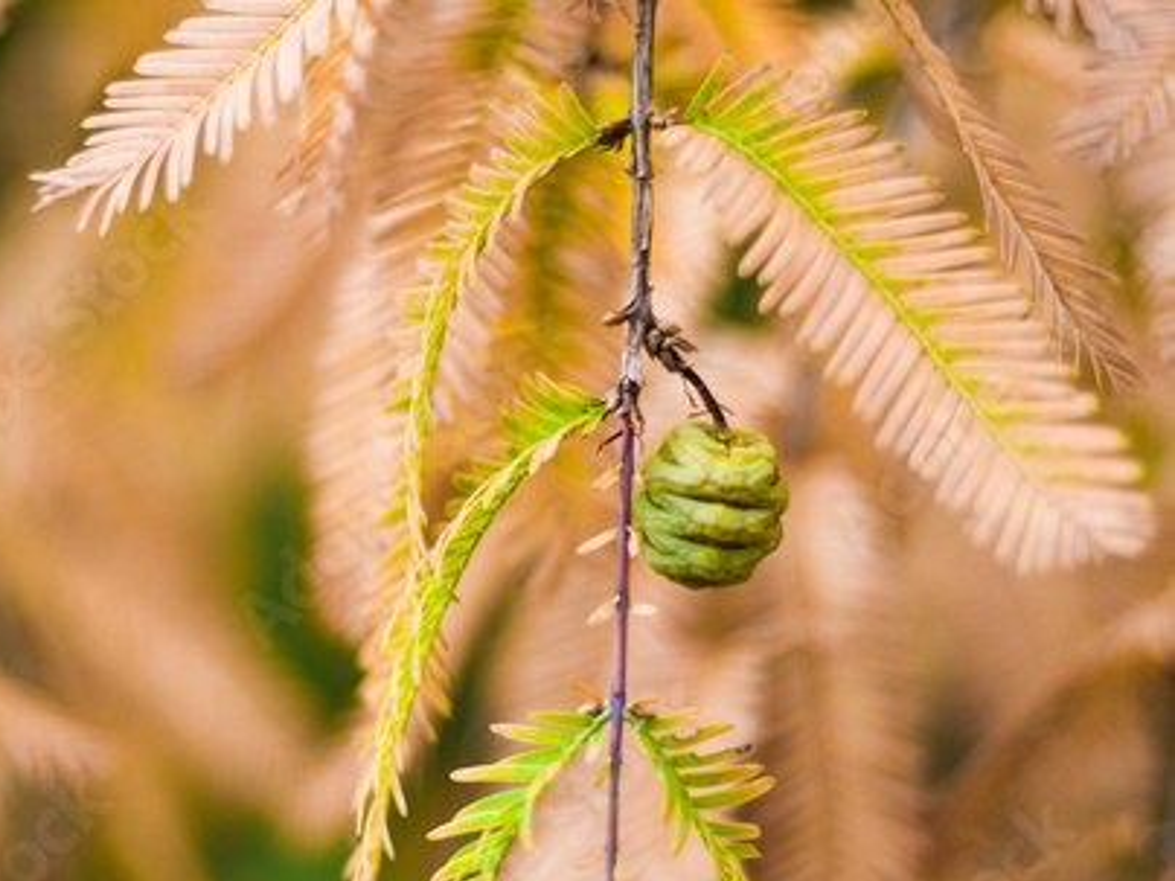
* **est. length of the tan feathery frond at x=917, y=327:** 3 inches.
* **width across the tan feathery frond at x=917, y=327:** 1 inch.
* **the green seed cone depth from viewpoint:** 8 inches.
